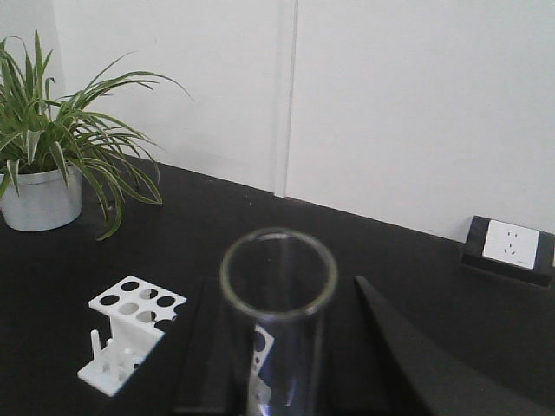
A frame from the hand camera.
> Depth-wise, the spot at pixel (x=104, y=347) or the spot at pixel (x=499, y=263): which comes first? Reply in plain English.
The nearer one is the spot at pixel (x=104, y=347).
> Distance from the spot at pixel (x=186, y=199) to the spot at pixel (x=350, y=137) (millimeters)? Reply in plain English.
It's about 406 millimeters.
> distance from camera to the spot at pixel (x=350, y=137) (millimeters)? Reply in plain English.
Maybe 936 millimeters.
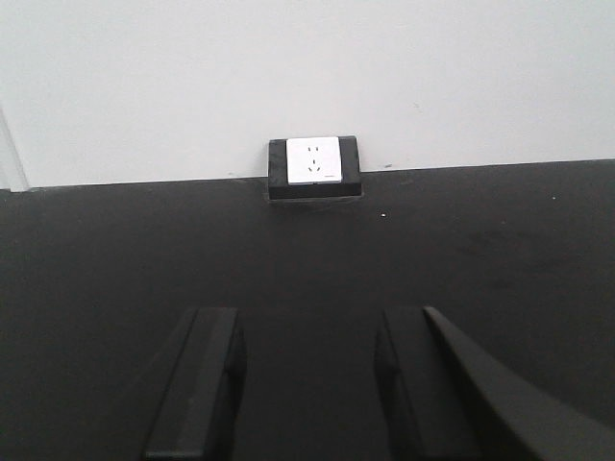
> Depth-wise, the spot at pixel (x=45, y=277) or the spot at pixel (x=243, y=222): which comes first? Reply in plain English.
The nearer one is the spot at pixel (x=45, y=277).
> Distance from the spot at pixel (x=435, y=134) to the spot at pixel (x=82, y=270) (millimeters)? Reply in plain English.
It's about 573 millimeters.
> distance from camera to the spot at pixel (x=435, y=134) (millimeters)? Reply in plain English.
Maybe 797 millimeters.
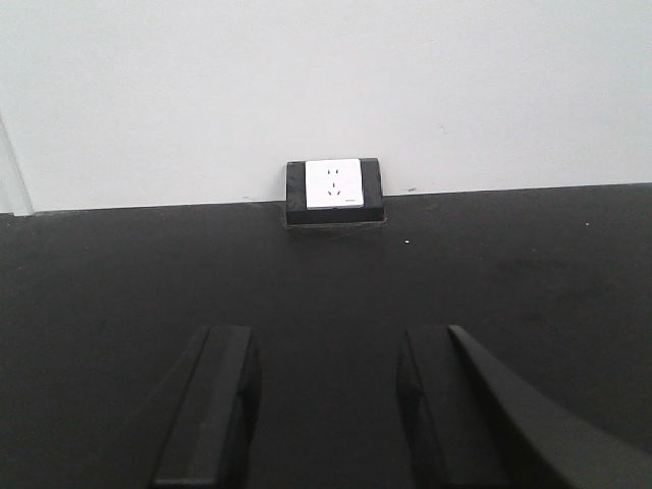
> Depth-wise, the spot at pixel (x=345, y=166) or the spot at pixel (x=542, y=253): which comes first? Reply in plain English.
The nearer one is the spot at pixel (x=542, y=253).
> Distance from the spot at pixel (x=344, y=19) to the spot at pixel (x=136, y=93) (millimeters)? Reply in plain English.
It's about 322 millimeters.
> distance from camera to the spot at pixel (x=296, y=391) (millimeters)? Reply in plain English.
Maybe 466 millimeters.
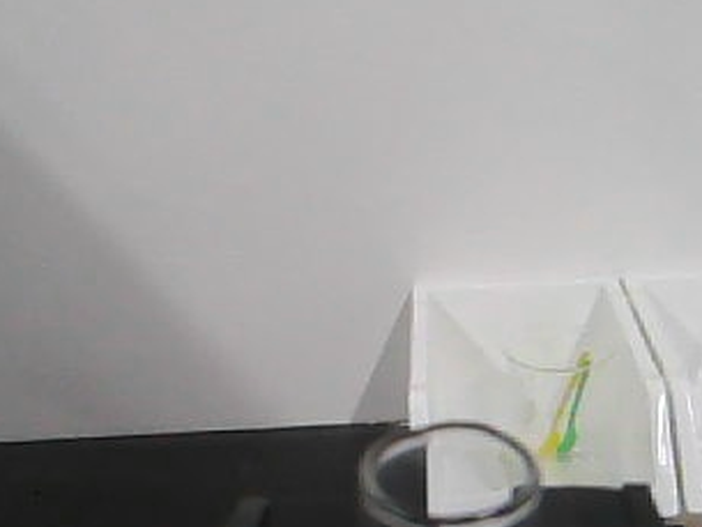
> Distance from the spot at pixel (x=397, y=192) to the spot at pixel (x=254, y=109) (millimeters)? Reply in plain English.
It's about 118 millimeters.
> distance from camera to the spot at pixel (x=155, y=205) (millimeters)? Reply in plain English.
Maybe 849 millimeters.
